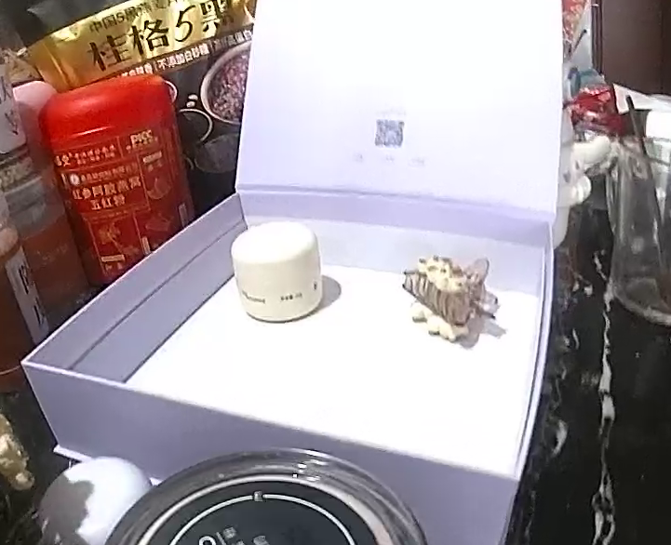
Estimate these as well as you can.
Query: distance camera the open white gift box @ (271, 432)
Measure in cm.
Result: about 19.4 cm
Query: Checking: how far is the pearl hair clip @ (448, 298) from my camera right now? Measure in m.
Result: about 0.312 m
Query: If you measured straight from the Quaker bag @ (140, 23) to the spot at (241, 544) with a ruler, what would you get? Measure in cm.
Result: about 44.3 cm
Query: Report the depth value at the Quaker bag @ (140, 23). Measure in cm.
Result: about 42.6 cm
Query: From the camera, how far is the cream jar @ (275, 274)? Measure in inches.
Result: about 13.3 in
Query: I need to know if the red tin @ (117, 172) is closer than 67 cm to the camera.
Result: yes
